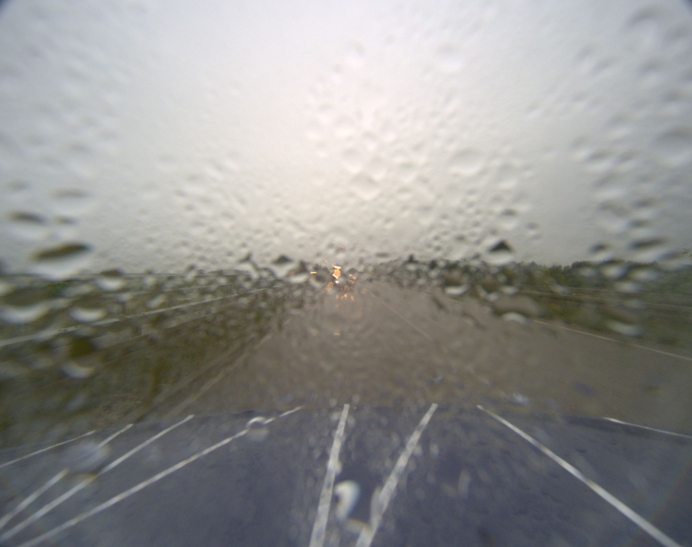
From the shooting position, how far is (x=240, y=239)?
1379 centimetres

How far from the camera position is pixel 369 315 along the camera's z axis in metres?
9.82

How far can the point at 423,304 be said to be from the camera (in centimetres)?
1263

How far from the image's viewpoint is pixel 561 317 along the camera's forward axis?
7480mm

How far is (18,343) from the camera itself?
16.9ft

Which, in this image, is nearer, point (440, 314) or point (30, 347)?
point (30, 347)

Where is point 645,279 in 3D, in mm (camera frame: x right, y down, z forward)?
(9903, 214, 8530)

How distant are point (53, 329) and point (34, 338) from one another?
23.1 inches

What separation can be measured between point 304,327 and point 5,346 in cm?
602

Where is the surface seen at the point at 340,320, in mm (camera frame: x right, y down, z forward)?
(-171, 1630, 8954)

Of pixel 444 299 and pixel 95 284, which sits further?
pixel 444 299

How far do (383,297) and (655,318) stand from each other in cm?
1213

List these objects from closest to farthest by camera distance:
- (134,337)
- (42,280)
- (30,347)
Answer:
(134,337) → (30,347) → (42,280)

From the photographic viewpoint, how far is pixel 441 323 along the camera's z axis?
819 cm

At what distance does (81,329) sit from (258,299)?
443cm

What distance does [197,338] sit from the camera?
193 inches

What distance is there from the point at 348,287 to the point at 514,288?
14.1 meters

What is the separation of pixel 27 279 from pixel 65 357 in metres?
16.0

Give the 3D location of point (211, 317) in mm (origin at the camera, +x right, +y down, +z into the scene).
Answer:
(-3253, 1078, 6332)

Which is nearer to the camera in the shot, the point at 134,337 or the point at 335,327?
the point at 134,337

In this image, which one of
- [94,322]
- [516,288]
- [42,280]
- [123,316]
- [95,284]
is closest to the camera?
[95,284]

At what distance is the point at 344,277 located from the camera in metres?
24.5

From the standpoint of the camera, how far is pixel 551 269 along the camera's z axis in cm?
1584
